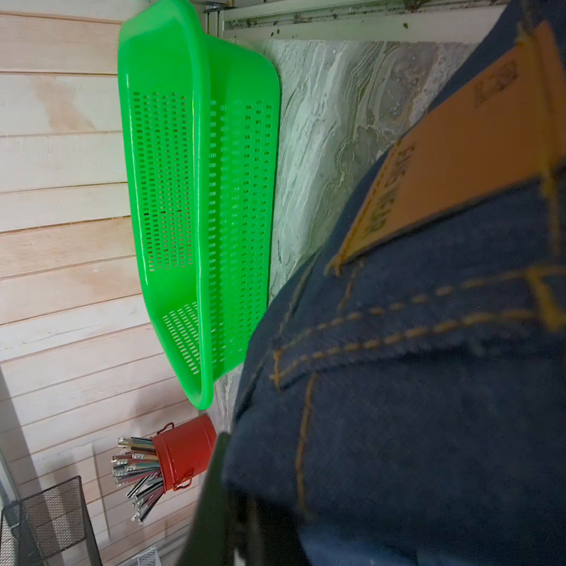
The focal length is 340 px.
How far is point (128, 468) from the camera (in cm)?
60.8
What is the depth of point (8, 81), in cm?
40.3
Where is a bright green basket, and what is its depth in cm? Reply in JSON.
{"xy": [198, 88], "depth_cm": 23.2}
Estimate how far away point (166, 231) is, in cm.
52.0
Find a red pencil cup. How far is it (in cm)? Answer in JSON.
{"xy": [185, 443], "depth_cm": 64.0}
